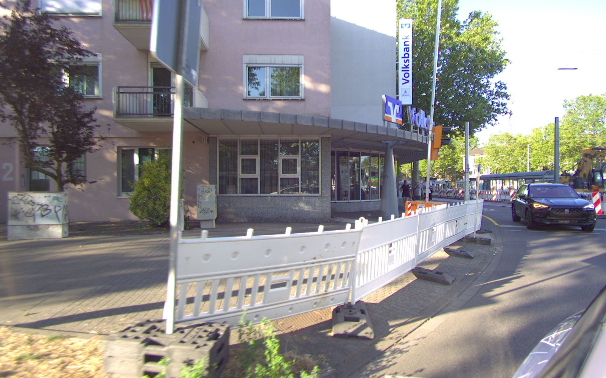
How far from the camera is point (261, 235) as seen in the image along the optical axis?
8.31m

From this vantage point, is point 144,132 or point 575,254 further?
point 144,132

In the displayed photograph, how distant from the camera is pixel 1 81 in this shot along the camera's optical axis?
21.8ft

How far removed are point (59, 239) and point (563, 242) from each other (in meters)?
12.7

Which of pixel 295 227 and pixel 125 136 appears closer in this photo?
pixel 295 227

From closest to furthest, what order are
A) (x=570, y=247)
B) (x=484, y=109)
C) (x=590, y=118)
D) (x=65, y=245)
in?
(x=65, y=245) → (x=570, y=247) → (x=484, y=109) → (x=590, y=118)

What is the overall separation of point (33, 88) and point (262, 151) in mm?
6393

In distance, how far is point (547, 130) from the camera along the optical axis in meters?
63.6

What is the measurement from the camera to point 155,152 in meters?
11.2

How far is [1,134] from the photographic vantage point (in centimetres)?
1089

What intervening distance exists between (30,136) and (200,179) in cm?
471

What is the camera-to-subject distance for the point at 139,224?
1000 centimetres

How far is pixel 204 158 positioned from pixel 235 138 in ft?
4.23

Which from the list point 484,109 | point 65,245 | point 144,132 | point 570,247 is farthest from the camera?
point 484,109

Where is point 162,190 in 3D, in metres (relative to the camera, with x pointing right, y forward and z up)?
(-3.75, 8.62, -0.14)

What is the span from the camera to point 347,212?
14453 mm

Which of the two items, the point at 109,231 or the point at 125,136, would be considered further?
the point at 125,136

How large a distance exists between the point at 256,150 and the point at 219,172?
5.03 feet

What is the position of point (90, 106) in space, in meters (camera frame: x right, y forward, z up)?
(-7.30, 10.97, 2.66)

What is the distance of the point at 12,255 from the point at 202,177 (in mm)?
5744

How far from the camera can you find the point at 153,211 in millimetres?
8503

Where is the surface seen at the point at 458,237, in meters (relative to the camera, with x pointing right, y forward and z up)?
(4.37, 8.56, -1.37)

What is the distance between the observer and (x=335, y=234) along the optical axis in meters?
8.76
